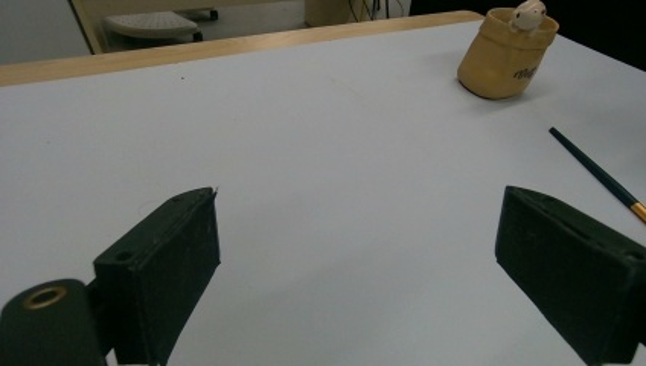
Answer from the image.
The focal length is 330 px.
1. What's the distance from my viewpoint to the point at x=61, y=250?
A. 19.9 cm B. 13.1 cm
A.
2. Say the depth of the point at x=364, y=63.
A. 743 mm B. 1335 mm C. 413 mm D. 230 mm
C.
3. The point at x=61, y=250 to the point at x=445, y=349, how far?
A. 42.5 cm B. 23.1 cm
B.
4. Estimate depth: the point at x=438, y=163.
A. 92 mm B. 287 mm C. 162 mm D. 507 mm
B.
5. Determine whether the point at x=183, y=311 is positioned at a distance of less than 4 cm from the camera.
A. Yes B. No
B.
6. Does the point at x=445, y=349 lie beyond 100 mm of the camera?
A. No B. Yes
B.
